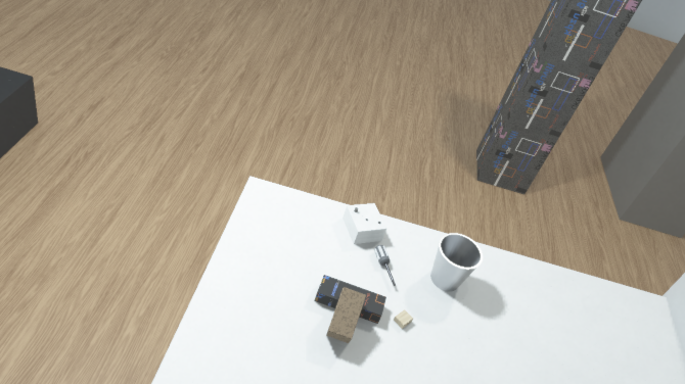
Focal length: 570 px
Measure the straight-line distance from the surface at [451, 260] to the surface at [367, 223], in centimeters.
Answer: 19
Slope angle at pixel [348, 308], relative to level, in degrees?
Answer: 24
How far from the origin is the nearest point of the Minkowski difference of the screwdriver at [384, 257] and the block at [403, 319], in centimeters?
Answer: 5
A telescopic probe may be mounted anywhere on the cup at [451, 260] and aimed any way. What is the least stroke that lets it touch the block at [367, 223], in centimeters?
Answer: 11
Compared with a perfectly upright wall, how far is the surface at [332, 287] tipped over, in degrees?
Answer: 90
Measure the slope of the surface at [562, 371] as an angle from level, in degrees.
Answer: 0
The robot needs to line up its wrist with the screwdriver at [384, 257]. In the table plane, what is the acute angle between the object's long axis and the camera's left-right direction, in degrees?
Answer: 73
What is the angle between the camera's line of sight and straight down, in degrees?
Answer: 48
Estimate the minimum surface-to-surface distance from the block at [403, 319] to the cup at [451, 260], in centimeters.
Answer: 10
